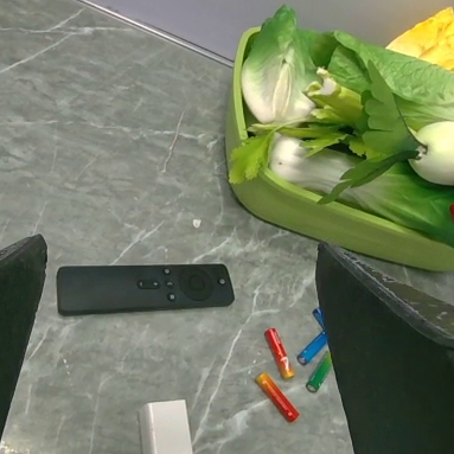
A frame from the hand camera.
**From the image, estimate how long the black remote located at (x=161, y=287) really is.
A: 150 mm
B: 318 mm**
A: 150 mm

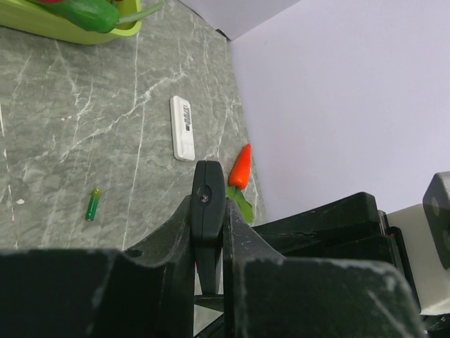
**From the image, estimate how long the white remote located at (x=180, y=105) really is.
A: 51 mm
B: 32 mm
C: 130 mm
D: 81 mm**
C: 130 mm

